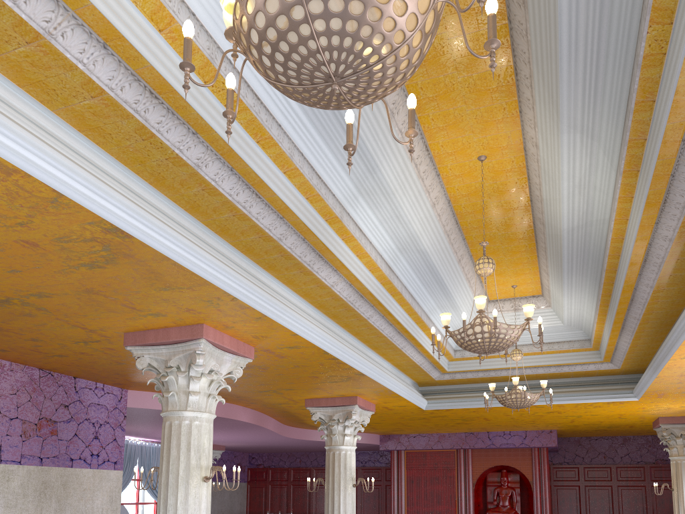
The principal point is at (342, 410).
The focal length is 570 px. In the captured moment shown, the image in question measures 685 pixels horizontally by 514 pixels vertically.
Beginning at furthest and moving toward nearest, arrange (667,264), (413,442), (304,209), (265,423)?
(413,442), (265,423), (667,264), (304,209)

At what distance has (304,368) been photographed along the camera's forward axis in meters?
8.09

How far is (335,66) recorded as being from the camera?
1876mm

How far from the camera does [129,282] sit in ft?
15.8

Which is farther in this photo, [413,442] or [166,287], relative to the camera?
[413,442]

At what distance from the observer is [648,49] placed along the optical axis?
133 inches

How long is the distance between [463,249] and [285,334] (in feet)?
10.3

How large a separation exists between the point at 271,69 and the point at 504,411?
10843 millimetres

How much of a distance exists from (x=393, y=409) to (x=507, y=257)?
14.7 feet

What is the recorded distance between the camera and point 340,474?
34.7 ft

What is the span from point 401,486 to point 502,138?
1248 centimetres

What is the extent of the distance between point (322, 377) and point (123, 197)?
5216 millimetres

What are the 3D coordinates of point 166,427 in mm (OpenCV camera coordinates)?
(-1938, 178, 6300)

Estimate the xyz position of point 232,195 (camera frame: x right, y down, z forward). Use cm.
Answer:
(-87, -170, 451)

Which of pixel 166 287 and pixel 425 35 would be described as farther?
pixel 166 287

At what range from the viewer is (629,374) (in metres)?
11.0

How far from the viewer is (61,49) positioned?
3.02 meters

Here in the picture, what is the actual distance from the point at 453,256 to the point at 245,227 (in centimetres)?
371

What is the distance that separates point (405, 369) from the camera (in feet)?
35.2

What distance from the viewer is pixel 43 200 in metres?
3.47

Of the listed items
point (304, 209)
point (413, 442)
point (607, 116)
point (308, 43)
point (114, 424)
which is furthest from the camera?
point (413, 442)

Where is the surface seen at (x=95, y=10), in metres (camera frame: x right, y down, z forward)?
(-1.24, -2.01, 2.88)

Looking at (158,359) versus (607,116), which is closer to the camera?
(607,116)
